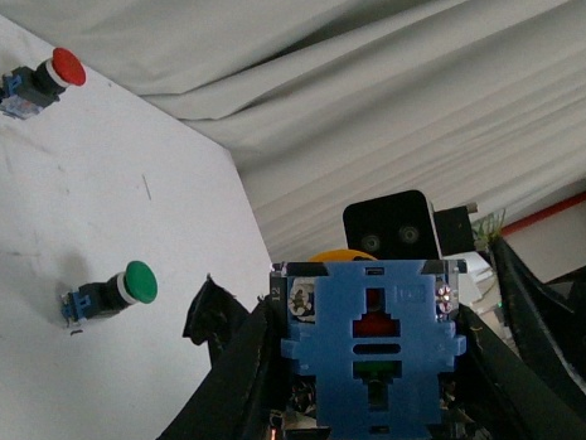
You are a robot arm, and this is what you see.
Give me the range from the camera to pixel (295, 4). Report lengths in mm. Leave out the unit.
625

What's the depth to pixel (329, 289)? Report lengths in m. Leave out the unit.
0.086

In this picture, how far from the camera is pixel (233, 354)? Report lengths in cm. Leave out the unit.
8.1

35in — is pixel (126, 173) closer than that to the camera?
Yes.

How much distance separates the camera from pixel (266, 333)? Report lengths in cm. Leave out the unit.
8.6

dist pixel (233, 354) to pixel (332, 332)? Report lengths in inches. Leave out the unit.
0.6

